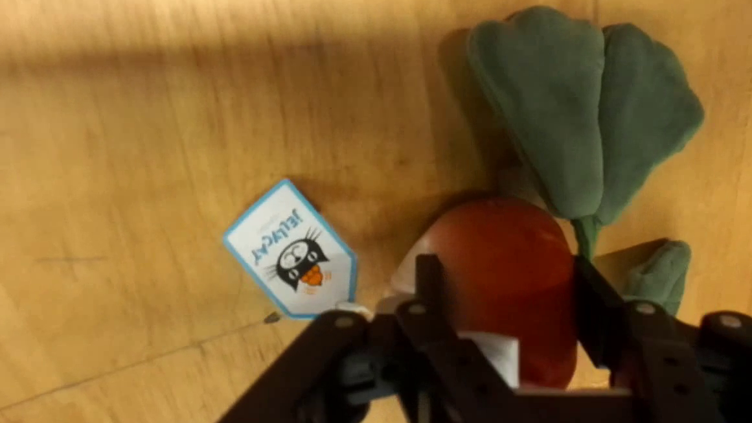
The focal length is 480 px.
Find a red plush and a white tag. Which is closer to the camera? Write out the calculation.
Red plush: at (518, 262), depth ~ 14.8 cm
White tag: at (294, 251), depth ~ 18.1 cm
Depths: 14.8 < 18.1
Closer to the camera: red plush
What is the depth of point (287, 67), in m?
0.16
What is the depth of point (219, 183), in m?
0.17
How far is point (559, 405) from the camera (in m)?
0.09
